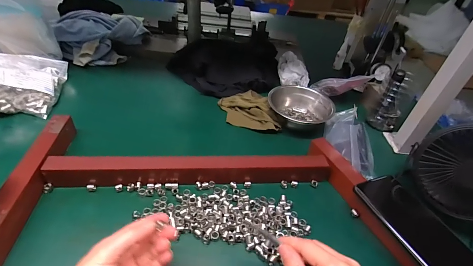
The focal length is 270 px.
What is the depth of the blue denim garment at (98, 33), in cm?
67.7
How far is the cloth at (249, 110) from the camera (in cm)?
54.3
